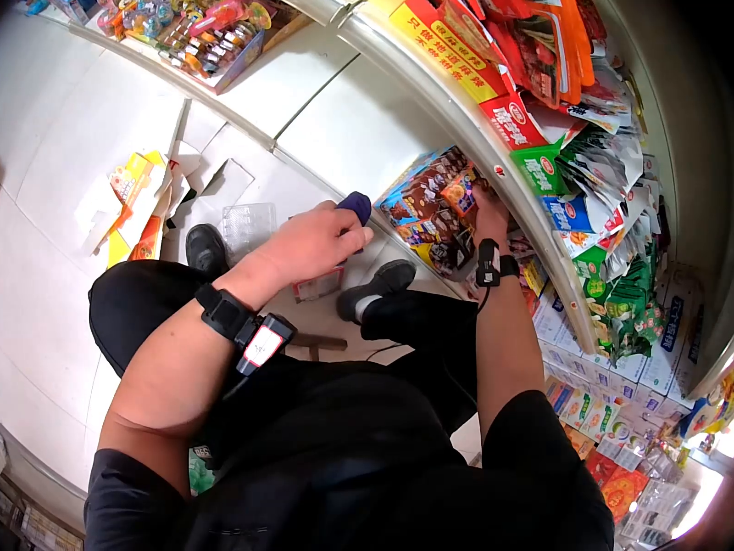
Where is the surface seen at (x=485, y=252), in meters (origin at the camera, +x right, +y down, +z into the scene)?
(0.181, -0.036, 0.404)

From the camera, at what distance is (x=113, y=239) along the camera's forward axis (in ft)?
1.667

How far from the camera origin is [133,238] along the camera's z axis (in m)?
0.513

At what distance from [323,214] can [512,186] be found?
241mm

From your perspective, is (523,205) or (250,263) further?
(523,205)

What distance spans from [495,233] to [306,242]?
34.5 centimetres

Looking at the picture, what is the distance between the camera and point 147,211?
530 mm

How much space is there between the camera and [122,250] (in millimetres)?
505

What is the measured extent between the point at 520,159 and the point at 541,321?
71.1 cm

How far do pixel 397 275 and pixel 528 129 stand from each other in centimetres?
63.4

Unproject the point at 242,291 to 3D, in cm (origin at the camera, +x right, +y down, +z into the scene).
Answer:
(-11.6, 1.5, 24.5)

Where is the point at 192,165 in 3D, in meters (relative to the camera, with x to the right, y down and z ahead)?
(-0.452, -0.292, 0.597)

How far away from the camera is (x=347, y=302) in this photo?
0.820 meters

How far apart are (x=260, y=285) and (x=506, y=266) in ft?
1.186

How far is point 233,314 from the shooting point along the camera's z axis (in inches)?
9.24

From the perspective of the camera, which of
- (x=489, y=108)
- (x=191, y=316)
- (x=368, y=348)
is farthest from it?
(x=368, y=348)

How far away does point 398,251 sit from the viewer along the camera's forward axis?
2.932ft

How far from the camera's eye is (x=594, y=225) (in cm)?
25.9

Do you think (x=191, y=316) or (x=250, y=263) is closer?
(x=191, y=316)

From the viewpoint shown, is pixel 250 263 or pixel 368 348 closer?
pixel 250 263

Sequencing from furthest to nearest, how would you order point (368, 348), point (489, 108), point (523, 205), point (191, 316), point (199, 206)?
point (368, 348)
point (199, 206)
point (523, 205)
point (489, 108)
point (191, 316)

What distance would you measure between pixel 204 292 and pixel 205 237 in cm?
47.8

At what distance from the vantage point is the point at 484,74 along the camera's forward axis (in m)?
0.207
